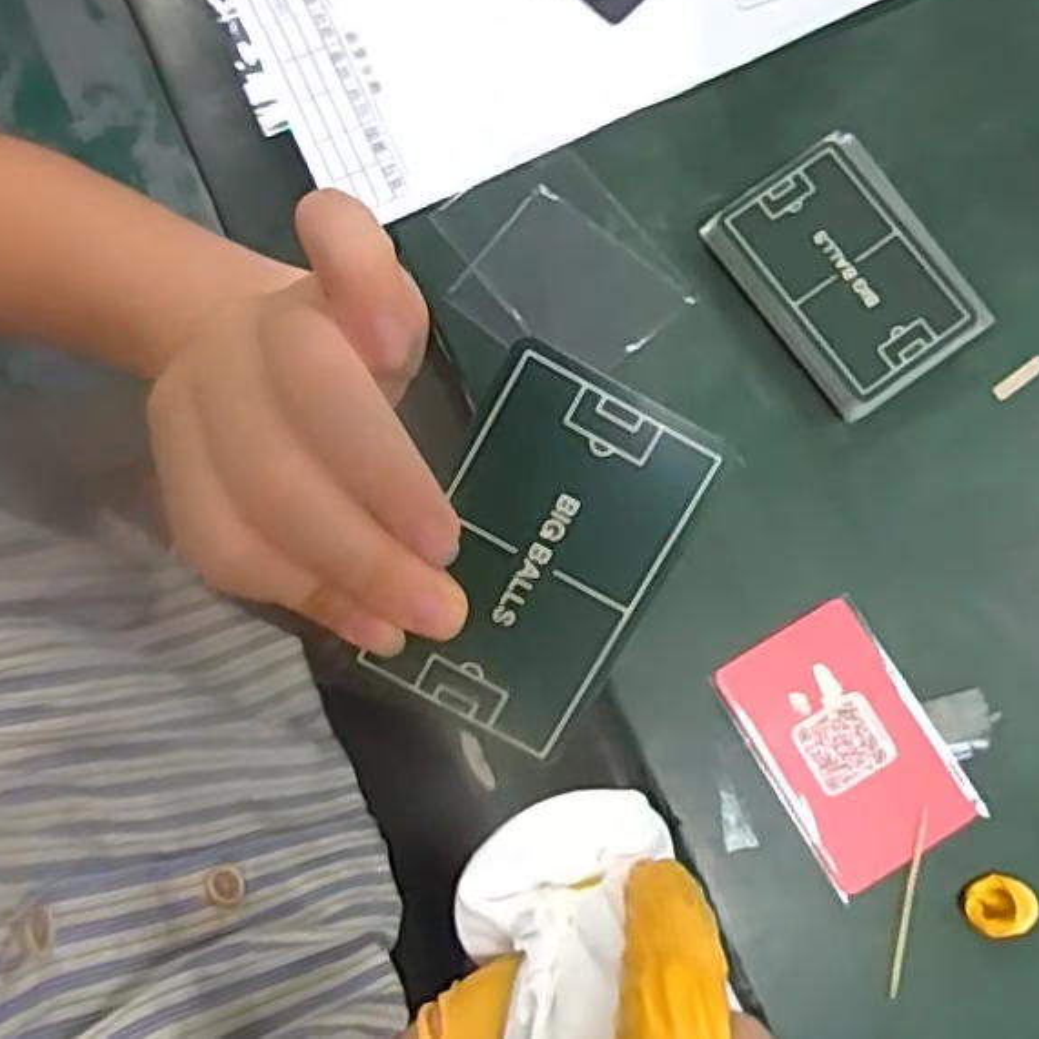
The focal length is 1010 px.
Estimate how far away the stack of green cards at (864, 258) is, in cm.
36.3
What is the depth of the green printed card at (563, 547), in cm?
22.0
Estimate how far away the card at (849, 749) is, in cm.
34.6
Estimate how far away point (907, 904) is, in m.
0.336
